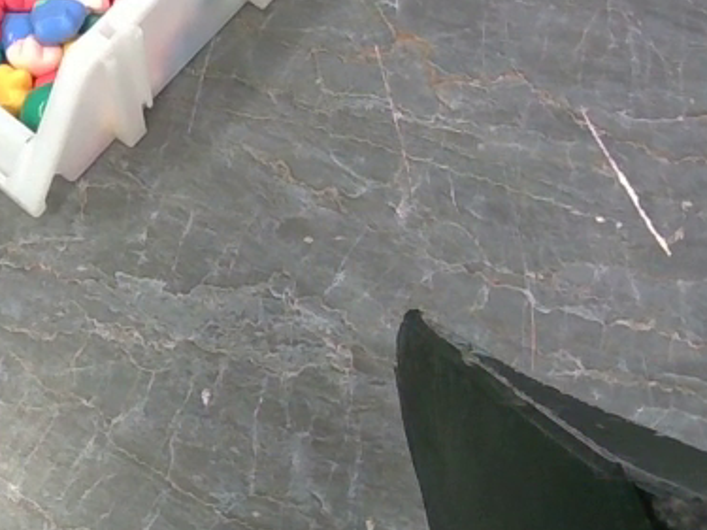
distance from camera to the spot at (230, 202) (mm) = 330
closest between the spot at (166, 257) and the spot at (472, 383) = spot at (472, 383)
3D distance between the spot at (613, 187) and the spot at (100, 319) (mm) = 211
